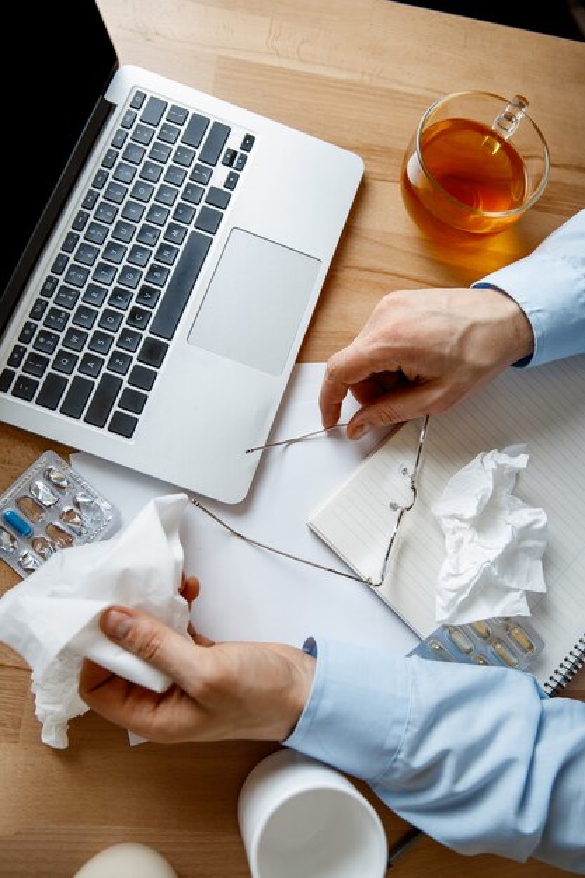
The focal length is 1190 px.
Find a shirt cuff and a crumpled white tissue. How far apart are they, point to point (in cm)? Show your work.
Shirt cuff: at (354, 708), depth ≈ 91.7 cm
Crumpled white tissue: at (488, 540), depth ≈ 95.0 cm
Offset across the image ≈ 16.7 cm
Depth offset = 95.0 - 91.7 = 3.3 cm
Straight-line distance = sqrt(offset across the image^2 + depth offset^2) = sqrt(16.7^2 + 3.3^2) = 17.0 cm
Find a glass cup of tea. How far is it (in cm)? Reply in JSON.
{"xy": [474, 163], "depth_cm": 100.9}
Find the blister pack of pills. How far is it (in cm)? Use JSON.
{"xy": [484, 643], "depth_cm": 96.4}
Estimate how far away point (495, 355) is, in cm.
96.5
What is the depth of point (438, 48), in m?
1.04
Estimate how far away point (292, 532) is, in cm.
98.0
